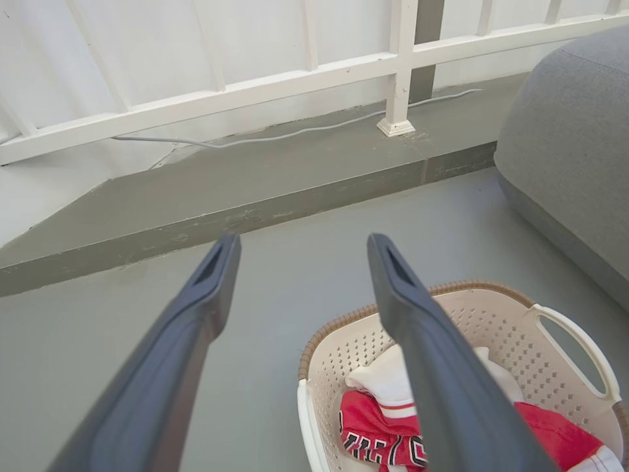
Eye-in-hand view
Query: what is distance of pixel x=243, y=454 to the camera
[meters] Just the number.
Result: 0.406
Query: Straight-line distance, pixel x=592, y=231 to pixel x=254, y=343? [meters] Just the number.
Result: 0.519
Query: Estimate the camera's range to pixel x=592, y=231. [meters] Just the number.
Result: 0.460
Query: Is pixel x=48, y=76 less than 1 m away from where the picture was taken? Reply YES or NO.
Result: YES.
Query: Estimate, in the real 3D scene, the distance from pixel x=622, y=134 to pixel x=259, y=24. [meters] Just the number.
Result: 0.750
Query: Depth of pixel x=137, y=235 from the viewer? [meters] Just the number.
Result: 0.622
Query: Compare pixel x=259, y=24 with pixel x=622, y=134: which one is closer to the camera?
Result: pixel x=622, y=134
Query: Range to pixel x=254, y=343? [meters] Just the number.
Result: 0.513
